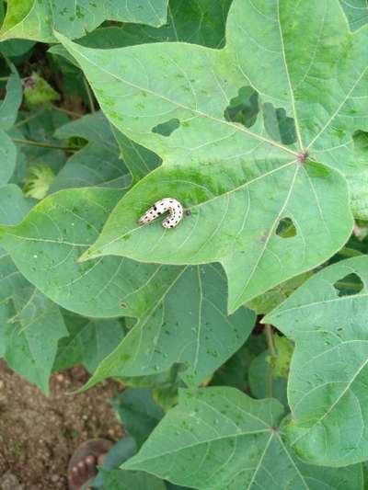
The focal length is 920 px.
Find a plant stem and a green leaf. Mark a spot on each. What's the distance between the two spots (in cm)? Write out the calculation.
Plant stem: at (271, 359), depth ≈ 49.7 cm
Green leaf: at (231, 446), depth ≈ 45.9 cm
Offset across the image ≈ 4.5 cm
Depth offset = 49.7 - 45.9 = 3.8 cm
Straight-line distance = √(offset across the image² + depth offset²) = √(4.5² + 3.8²) = 5.9 cm
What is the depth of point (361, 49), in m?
0.38
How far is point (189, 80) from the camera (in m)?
0.38
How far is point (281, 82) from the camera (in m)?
0.39
